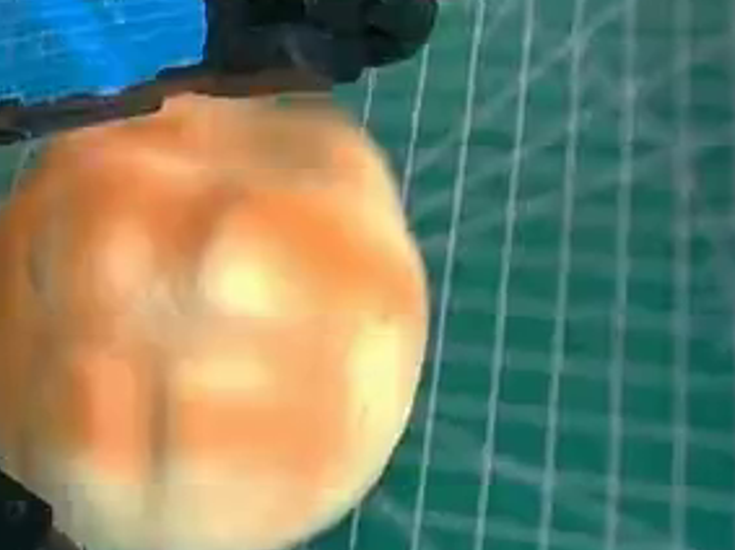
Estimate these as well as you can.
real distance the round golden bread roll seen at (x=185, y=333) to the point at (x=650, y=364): 8.2 centimeters
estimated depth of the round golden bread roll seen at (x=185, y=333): 13.1 centimeters
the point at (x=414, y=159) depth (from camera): 19.5 centimeters
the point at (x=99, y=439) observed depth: 13.1 centimeters
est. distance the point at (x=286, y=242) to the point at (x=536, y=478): 6.1 centimeters
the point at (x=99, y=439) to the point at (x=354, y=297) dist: 3.9 centimeters
